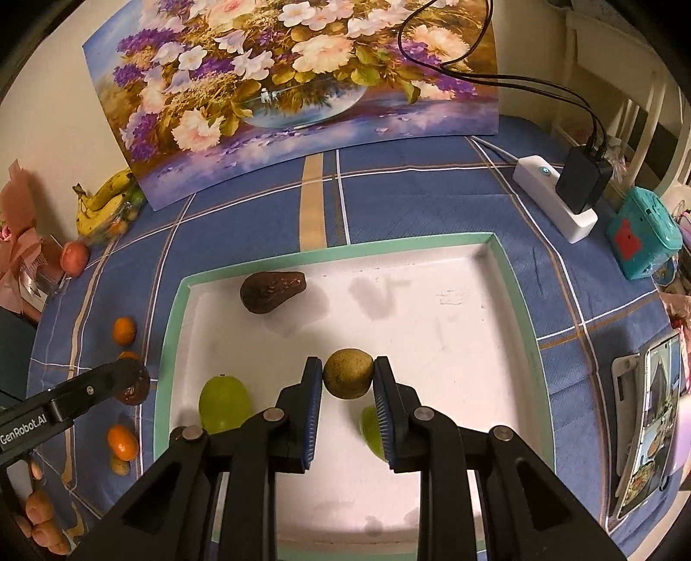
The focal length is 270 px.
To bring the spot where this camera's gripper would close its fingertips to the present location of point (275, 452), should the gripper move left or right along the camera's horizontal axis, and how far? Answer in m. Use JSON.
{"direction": "left", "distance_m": 0.020}

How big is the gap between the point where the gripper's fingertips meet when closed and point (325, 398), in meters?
0.061

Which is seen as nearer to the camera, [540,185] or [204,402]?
[204,402]

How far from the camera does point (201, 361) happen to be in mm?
208

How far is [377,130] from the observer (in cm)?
30.1

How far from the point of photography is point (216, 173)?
0.329m

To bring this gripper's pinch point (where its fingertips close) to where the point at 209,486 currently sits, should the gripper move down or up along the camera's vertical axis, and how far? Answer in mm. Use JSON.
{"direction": "down", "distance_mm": 16}

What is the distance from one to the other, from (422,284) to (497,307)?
0.064m

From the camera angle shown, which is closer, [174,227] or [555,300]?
[555,300]

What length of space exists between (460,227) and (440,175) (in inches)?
3.22

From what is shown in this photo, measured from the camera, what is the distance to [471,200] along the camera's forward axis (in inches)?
9.40

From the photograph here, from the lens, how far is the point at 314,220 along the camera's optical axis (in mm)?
252

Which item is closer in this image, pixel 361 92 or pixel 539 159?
pixel 539 159

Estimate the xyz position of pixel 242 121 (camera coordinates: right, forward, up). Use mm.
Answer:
(-134, 277, 233)

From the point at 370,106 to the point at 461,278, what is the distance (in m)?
0.249

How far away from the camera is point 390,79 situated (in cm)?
24.5

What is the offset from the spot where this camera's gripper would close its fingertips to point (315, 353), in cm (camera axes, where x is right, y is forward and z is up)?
(-2.2, 6.5, -0.6)

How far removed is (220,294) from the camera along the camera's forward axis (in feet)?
0.774

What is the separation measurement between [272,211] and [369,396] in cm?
21.6

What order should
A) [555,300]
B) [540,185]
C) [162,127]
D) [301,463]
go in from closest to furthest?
[301,463], [555,300], [540,185], [162,127]

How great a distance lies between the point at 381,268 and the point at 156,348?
0.242 metres

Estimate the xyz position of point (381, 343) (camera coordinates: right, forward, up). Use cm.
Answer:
(2.7, 18.9, -3.4)

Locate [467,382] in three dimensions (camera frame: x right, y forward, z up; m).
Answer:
(0.086, 0.164, -0.060)

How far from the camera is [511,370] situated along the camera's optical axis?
159mm

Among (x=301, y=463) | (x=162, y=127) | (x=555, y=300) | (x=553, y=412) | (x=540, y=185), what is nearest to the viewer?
(x=301, y=463)

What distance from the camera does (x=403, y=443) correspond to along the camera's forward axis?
0.067 meters

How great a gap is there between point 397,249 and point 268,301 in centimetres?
10.9
